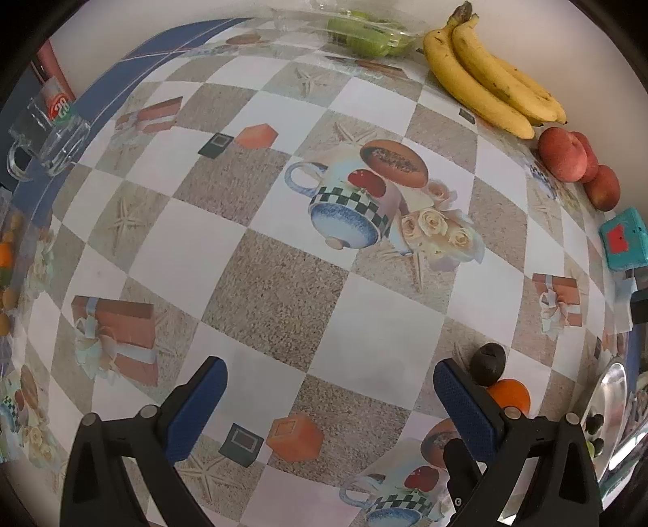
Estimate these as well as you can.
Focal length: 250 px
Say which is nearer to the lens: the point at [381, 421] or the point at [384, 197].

point at [381, 421]

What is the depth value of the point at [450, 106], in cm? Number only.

18.5

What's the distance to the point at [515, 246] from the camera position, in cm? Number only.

15.9

